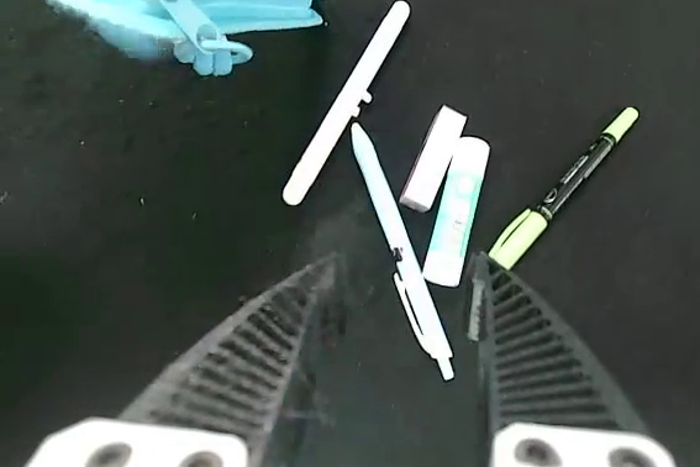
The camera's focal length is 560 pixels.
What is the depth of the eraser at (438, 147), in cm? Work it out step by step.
Real span ≈ 5.9 cm
Endpoints: (413, 207), (455, 110)
Apparent span = √((455 - 413)² + (207 - 110)²) = 106 px
Distance from the camera = focal length · real span / apparent span = 560 · 5.9 / 106 = 31.2 cm
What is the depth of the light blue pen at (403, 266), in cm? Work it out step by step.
Real span ≈ 14.0 cm
Endpoints: (351, 127), (446, 379)
Apparent span = √((446 - 351)² + (379 - 127)²) = 269 px
Distance from the camera = focal length · real span / apparent span = 560 · 14.0 / 269 = 29.1 cm
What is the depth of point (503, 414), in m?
0.086
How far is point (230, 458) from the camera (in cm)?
7.1
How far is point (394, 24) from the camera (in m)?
0.321
